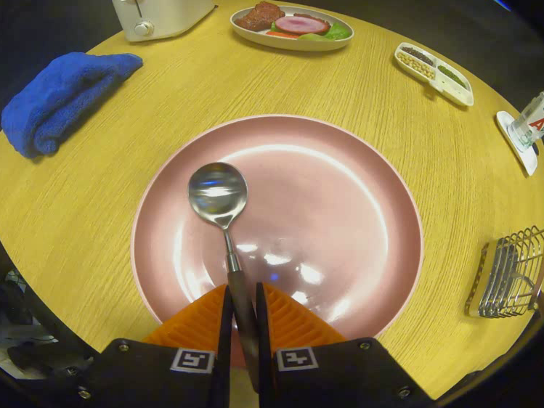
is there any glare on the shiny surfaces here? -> yes, bright reflections on the plate
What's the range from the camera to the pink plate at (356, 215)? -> The estimated depth of the pink plate at (356, 215) from the camera is 17.5 centimetres.
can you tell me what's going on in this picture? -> a gripper with orange fingers holds a spoon over a pink plate on a round wooden table, with a blue cloth, a dish of food, a small sectioned tray and a wire rack around it.
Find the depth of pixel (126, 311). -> The estimated depth of pixel (126, 311) from the camera is 14.6 centimetres.
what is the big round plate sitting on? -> a yellowish wooden table
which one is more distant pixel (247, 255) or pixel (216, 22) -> When pixel (247, 255) and pixel (216, 22) are compared by camera distance, the farther is pixel (216, 22).
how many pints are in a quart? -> 2 pints
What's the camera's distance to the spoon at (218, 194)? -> Looking through the camera, the spoon at (218, 194) is about 16.7 centimetres away.
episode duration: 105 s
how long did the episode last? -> 105 seconds
